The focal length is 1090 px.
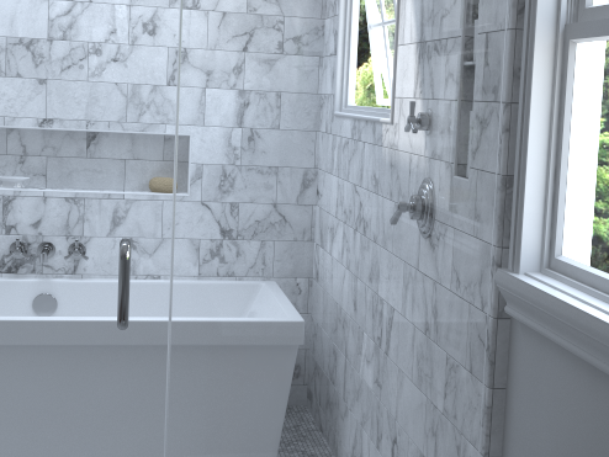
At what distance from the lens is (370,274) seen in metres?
5.76

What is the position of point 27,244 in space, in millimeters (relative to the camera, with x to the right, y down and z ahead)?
(-1507, 85, 6129)

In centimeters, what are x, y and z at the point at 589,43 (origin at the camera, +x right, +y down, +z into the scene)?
(131, -85, 491)

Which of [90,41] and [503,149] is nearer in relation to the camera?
[503,149]

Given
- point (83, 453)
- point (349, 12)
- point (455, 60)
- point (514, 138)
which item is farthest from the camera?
point (349, 12)

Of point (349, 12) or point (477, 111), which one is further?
point (349, 12)

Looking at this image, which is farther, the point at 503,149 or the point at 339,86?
the point at 339,86

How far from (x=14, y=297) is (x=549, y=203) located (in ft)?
13.9

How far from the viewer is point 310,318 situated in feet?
21.6

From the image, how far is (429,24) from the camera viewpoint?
592 cm

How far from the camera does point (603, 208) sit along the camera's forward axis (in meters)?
12.6

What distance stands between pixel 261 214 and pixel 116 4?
5.12 feet

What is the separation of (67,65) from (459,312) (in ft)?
9.46

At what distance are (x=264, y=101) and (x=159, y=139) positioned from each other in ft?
2.28

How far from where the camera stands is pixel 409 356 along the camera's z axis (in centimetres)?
525

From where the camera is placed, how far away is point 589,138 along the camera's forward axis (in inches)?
185

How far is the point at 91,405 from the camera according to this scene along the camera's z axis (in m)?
5.29

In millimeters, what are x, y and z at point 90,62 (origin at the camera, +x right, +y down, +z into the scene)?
(-1256, -984, 6555)

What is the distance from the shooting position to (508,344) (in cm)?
246

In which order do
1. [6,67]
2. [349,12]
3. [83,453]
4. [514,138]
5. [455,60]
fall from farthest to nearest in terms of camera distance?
[349,12] → [6,67] → [455,60] → [83,453] → [514,138]

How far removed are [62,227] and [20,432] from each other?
4.53 feet

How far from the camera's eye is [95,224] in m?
6.25

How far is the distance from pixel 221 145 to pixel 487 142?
1.90 metres
